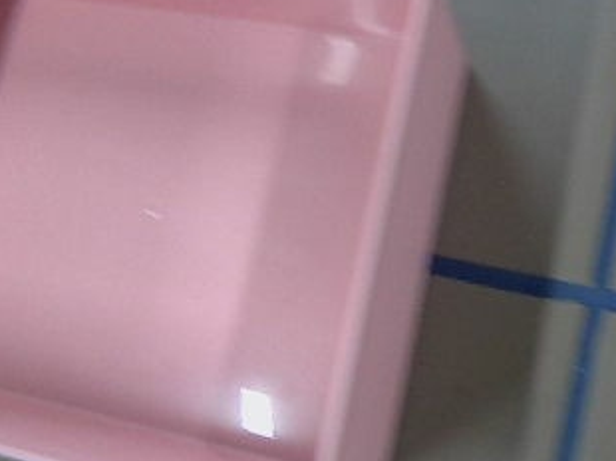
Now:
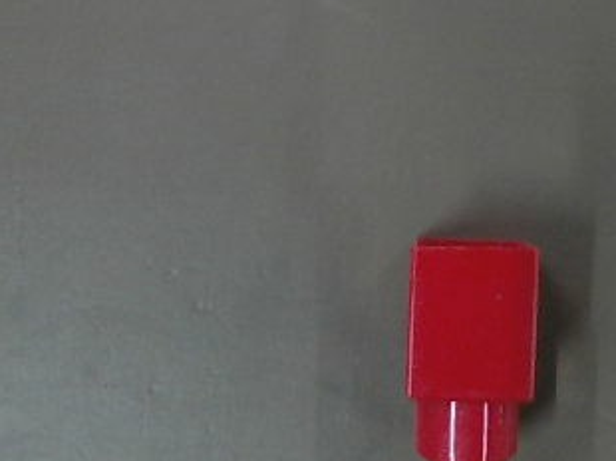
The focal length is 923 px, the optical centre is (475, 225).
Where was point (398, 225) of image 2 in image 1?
out of view
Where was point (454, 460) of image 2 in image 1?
out of view
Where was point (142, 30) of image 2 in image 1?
out of view
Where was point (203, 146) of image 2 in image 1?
out of view
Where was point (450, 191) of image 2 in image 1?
out of view
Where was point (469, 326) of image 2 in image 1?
out of view
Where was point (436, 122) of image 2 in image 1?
out of view
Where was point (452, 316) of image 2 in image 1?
out of view
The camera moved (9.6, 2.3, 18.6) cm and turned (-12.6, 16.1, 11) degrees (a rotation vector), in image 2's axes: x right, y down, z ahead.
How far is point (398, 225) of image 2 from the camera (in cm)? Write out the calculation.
Match in image 1: out of view, so can't triangulate
Depth by eye ≈ 25.0 cm
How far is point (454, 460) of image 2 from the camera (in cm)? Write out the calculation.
Match in image 1: out of view, so can't triangulate
Depth by eye ≈ 22.5 cm
